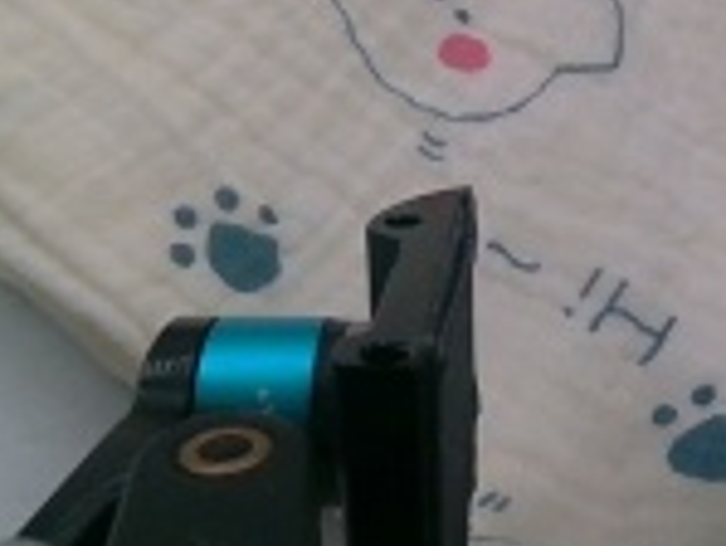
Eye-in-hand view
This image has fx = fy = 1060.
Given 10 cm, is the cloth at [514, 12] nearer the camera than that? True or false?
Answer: False.
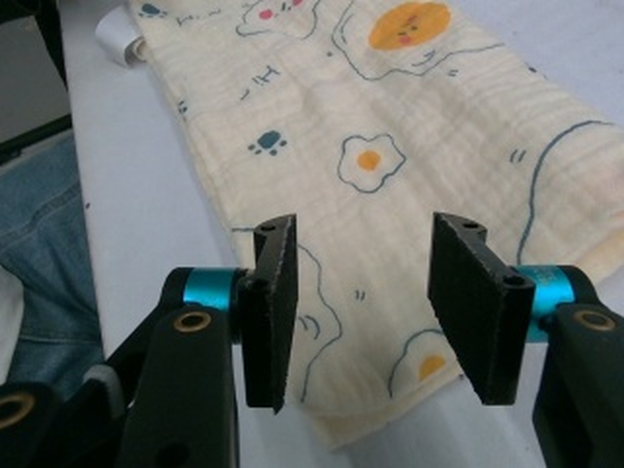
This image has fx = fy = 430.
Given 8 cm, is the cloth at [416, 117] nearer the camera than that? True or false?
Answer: False.
